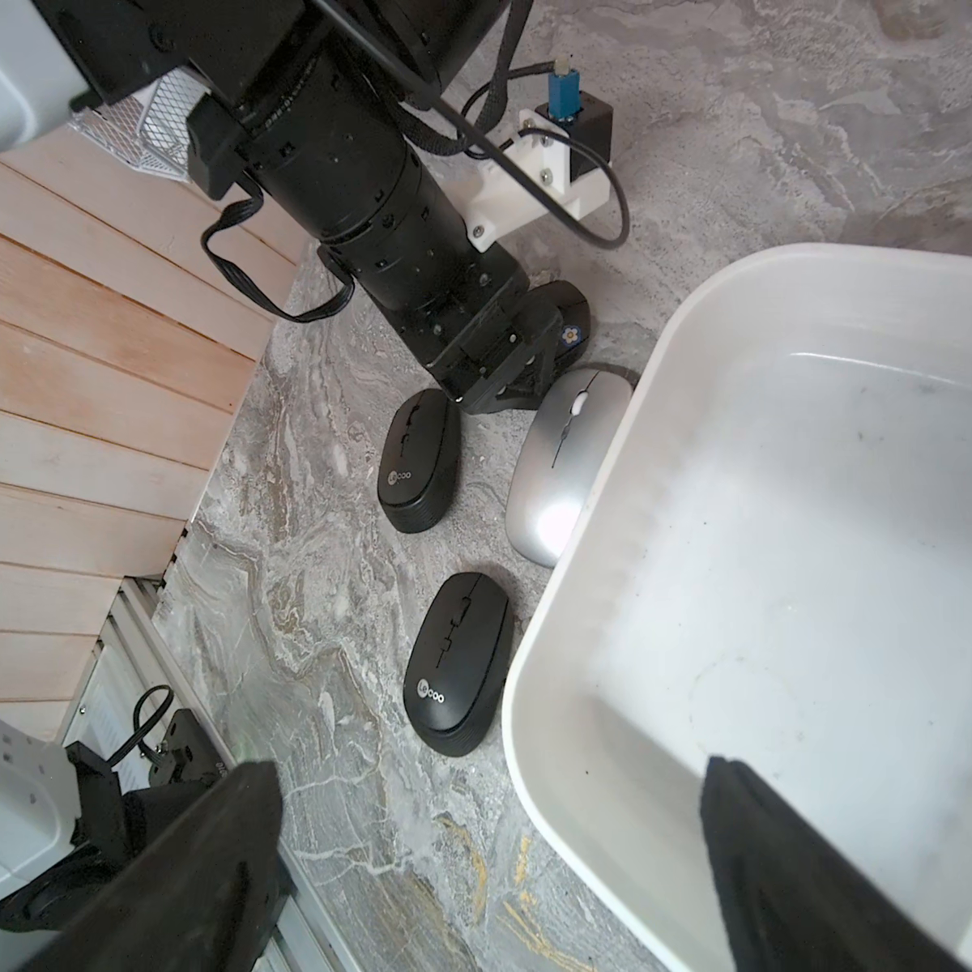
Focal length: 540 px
left or right to line up w/ the black mouse at column 453, row 686? left
Is the black mouse at column 453, row 686 beyond where the jaws end up after a 67 mm advance along their pointing direction? Answer yes or no. yes
